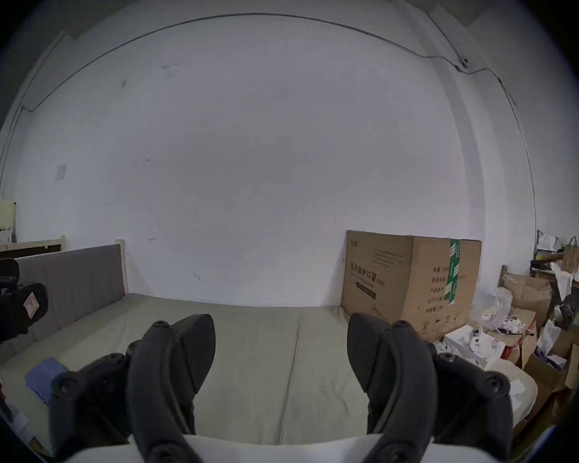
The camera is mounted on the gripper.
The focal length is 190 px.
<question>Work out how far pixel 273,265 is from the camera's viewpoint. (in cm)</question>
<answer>111.2 centimetres.</answer>
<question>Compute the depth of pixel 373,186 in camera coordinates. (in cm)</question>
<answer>116.5 centimetres.</answer>
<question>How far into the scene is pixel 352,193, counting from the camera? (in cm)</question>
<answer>115.3 centimetres.</answer>
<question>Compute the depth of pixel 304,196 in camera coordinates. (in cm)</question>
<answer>112.2 centimetres.</answer>
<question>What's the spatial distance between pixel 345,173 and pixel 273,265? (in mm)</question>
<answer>737 millimetres.</answer>
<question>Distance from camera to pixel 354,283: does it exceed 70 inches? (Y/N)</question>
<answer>N.</answer>
